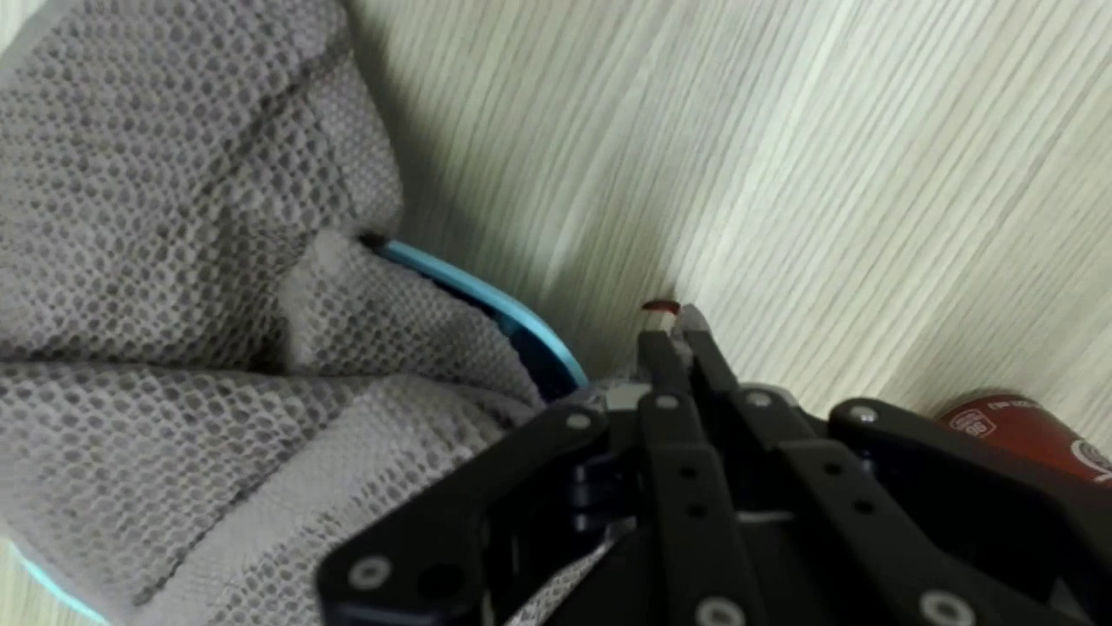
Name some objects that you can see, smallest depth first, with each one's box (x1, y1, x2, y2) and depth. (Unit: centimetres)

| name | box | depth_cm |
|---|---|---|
| blue plate | [16, 242, 588, 623] | 19.5 |
| red can | [937, 392, 1112, 487] | 22.4 |

